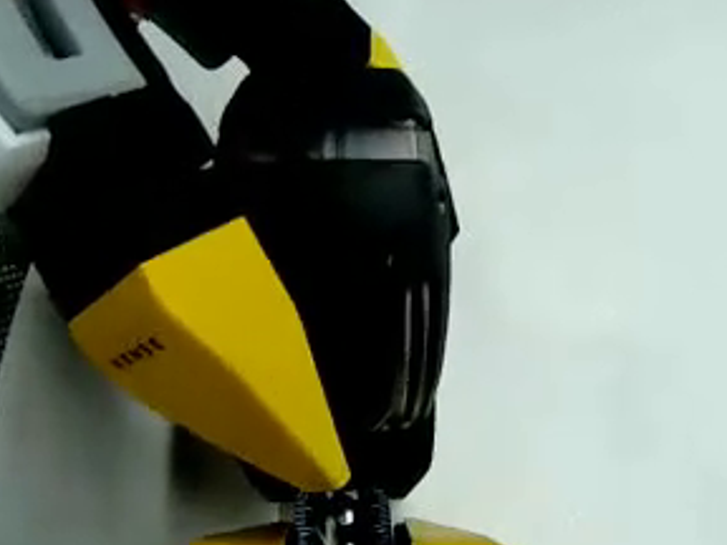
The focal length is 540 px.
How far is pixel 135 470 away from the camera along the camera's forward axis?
13.5 centimetres

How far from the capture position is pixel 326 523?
0.368 feet

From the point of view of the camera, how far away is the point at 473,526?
0.419 feet

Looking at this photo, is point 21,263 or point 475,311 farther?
point 21,263

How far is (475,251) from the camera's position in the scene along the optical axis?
183mm

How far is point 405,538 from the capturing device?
0.333ft

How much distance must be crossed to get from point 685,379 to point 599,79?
0.172m

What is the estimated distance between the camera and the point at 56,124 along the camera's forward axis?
0.058m

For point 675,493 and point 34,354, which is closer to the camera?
point 675,493

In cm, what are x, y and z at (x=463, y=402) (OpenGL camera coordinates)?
(2.9, -3.7, -15.0)

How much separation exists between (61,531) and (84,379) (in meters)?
0.050

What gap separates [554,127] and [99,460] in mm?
222

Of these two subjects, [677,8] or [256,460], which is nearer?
[256,460]

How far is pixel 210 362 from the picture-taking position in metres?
0.069

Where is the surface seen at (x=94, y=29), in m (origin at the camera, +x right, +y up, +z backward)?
(-0.039, 0.036, -0.065)

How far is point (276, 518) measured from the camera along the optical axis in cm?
12.9

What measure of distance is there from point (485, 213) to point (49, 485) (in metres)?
0.174

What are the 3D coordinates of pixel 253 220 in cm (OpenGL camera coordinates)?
(-1.9, 0.9, -9.1)

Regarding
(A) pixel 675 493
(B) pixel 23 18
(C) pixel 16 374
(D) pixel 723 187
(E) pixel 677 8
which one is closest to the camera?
(B) pixel 23 18

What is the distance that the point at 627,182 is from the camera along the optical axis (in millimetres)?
206

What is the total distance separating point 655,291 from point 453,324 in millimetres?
78

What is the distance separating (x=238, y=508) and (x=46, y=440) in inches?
2.57

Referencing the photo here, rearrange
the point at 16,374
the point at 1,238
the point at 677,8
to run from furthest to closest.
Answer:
the point at 677,8, the point at 1,238, the point at 16,374
